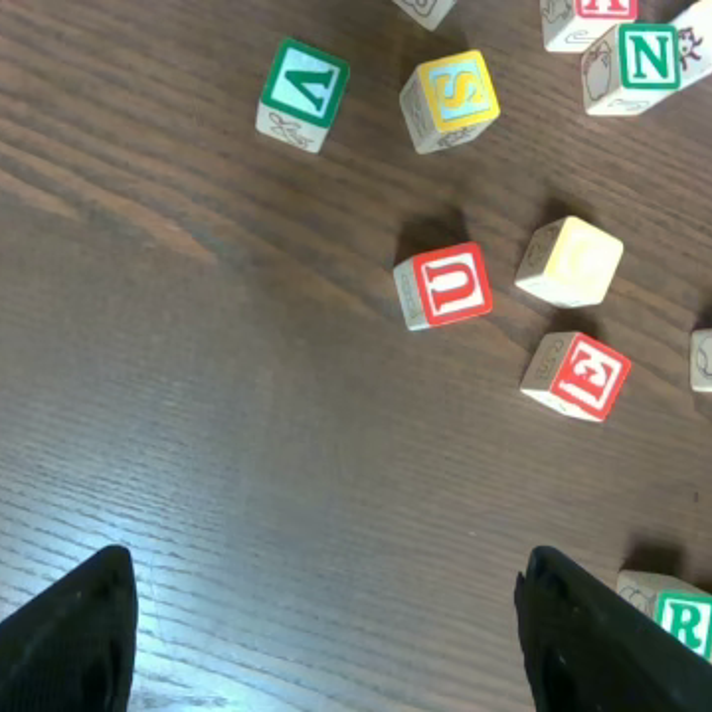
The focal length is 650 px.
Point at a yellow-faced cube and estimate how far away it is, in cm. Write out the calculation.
Pixel: (570, 260)
Opposite edges: (530, 247), (611, 280)
Apparent size = √((611 − 530)² + (280 − 247)²) = 87 px
True size ≈ 3.7 cm
Depth = focal length × true size ÷ apparent size = 650 × 3.7 ÷ 87 = 27.6 cm
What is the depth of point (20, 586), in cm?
26.9
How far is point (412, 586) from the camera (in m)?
0.293
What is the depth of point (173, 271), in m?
0.279
